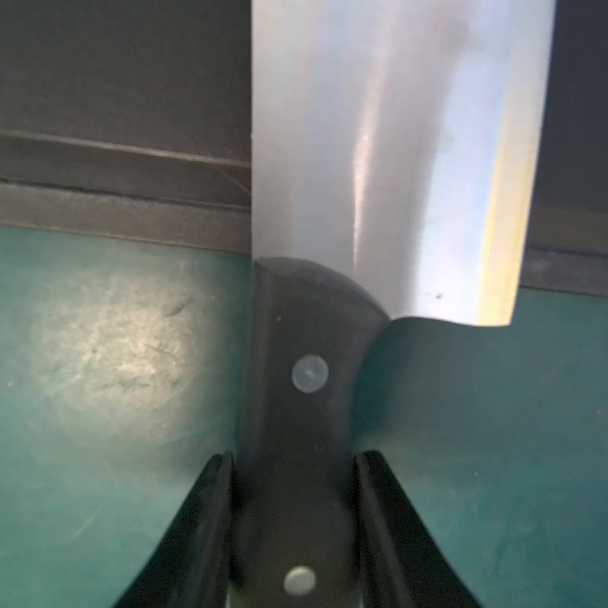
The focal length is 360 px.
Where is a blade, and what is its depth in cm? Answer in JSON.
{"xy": [401, 67], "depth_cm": 7.5}
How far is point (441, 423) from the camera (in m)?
0.106
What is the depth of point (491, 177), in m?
0.082
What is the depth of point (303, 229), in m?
0.081
